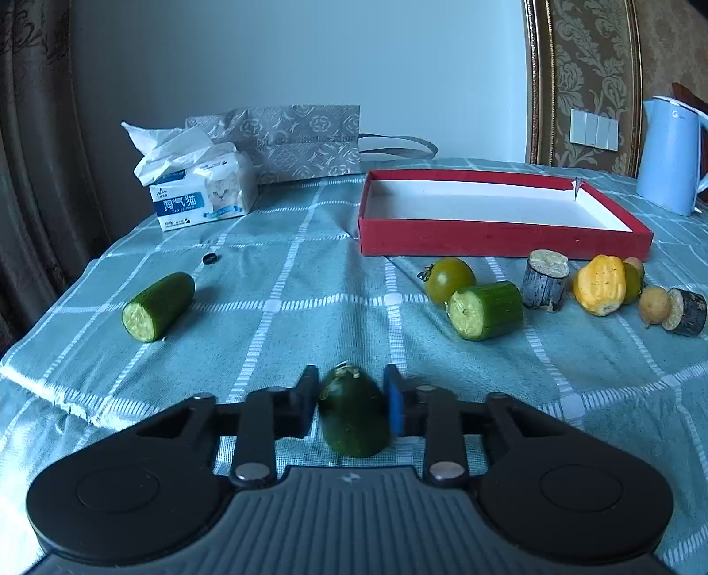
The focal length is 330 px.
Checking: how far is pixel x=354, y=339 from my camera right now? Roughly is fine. 8 in
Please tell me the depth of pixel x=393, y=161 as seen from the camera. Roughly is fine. 24 in
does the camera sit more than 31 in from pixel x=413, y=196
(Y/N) N
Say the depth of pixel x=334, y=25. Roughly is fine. 23 in
